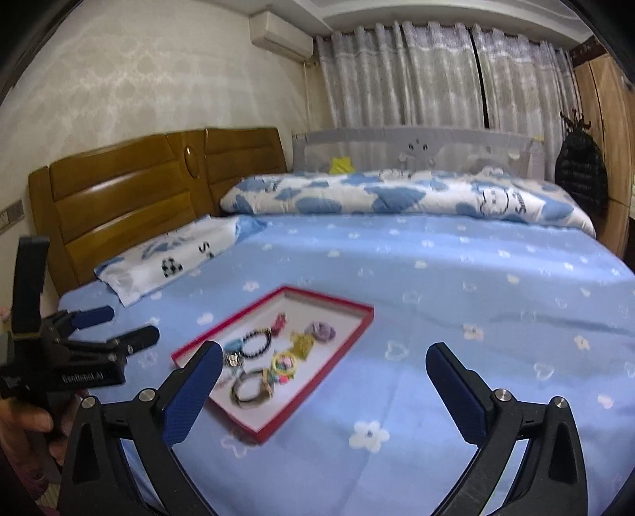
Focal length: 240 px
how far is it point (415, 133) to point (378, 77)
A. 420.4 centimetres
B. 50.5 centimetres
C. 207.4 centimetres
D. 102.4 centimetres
D
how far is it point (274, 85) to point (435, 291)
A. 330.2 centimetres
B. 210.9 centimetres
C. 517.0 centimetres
B
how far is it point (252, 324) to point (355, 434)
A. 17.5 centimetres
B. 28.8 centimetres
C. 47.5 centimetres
B
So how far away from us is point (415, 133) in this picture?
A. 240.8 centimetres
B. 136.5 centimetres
B
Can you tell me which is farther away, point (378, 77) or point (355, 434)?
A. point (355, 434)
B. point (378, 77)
B
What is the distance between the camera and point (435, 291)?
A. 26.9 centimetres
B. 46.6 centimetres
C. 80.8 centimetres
B
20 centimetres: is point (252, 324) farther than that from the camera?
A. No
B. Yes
B
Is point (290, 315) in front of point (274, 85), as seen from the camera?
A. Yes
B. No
A
